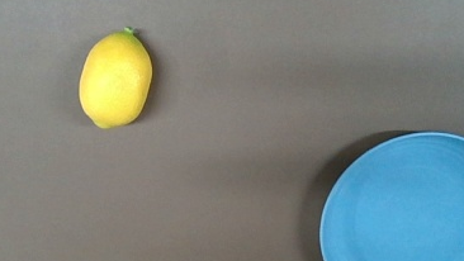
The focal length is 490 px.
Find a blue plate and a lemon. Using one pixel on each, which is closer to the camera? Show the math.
Blue plate: at (420, 224), depth: about 50.9 cm
Lemon: at (118, 71), depth: about 42.5 cm
Depths: 42.5 < 50.9
Answer: lemon
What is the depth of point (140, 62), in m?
0.434
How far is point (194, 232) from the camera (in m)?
0.523
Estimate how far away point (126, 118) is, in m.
0.447
